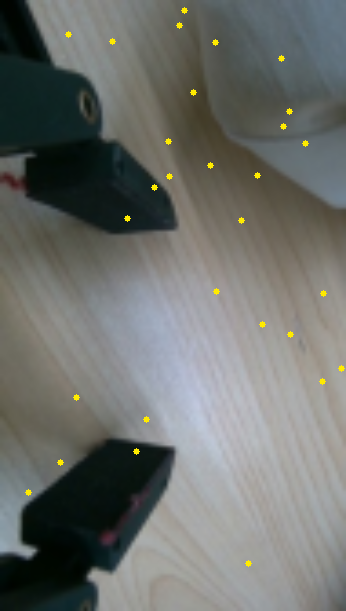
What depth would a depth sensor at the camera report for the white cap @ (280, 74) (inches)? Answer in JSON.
{"answer_in": 2.1}
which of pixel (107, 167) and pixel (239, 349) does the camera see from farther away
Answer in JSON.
{"answer": "pixel (239, 349)"}
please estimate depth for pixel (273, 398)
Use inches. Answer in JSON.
{"answer_in": 5.6}
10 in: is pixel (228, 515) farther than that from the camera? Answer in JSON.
{"answer": false}
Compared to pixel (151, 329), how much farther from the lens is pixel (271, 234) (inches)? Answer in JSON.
{"answer_in": 1.2}
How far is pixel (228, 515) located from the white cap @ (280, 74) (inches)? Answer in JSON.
{"answer_in": 5.8}
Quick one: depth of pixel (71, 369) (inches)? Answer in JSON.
{"answer_in": 3.9}
